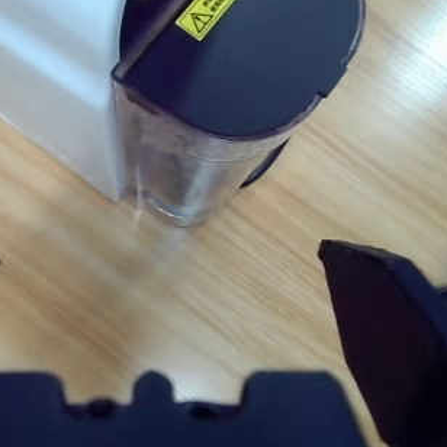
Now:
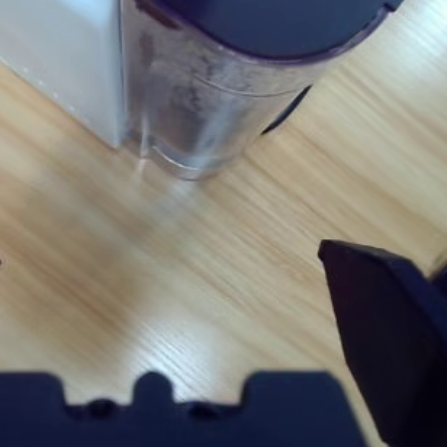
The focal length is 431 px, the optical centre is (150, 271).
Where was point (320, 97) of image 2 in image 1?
[293, 155]
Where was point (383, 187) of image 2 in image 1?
[355, 231]
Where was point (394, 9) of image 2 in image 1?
[327, 94]
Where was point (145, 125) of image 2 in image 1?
[139, 182]
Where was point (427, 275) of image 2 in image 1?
hidden
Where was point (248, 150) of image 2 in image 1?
[232, 200]
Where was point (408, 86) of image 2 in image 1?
[372, 143]
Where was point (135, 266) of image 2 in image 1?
[134, 304]
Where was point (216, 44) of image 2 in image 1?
[189, 126]
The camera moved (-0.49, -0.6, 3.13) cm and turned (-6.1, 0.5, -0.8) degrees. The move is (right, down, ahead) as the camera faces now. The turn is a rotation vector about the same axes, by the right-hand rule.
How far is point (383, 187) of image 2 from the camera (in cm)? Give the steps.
Match in image 1: (355, 231)
Lens distortion: small
With the camera's turn undone = (355, 231) rotated by (6.1, -0.5, 0.8) degrees = (354, 187)
Shift in x = 354 - 383 = -29 px
Pixels from centre = 354 - 150 = 204 px
Depth = (focal length × move right - pixels from centre × move ahead) / shift = (431 × (-0.49) - 204 × 3.13) / (-29) = (-211.19 - 638.52) / (-29) = -849.71 / (-29) = 29.3 cm
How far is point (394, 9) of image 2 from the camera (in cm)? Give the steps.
Match in image 1: (327, 94)
Lens distortion: small
With the camera's turn undone = (327, 94) rotated by (6.1, -0.5, 0.8) degrees = (334, 41)
Shift in x = 334 - 394 = -60 px
Pixels from centre = 334 - 150 = 184 px
Depth = (focal length × move right - pixels from centre × move ahead) / shift = (431 × (-0.49) - 184 × 3.13) / (-60) = (-211.19 - 575.92) / (-60) = -787.11 / (-60) = 13.1 cm
